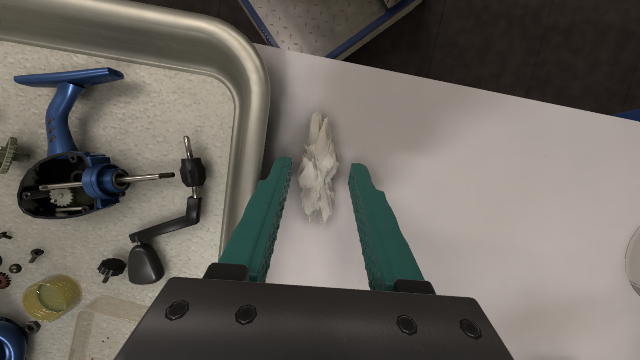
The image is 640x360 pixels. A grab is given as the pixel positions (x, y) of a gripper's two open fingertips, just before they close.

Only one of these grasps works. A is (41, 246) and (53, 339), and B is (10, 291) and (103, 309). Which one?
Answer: A

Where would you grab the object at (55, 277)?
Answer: [[44, 246], [72, 339]]

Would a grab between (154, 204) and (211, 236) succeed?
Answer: Yes

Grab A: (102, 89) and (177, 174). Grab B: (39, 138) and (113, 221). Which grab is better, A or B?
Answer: B

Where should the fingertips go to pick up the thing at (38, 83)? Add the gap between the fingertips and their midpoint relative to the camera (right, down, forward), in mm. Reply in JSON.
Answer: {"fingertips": [[43, 142], [111, 134]], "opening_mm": 46, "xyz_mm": [-166, -28, 160]}

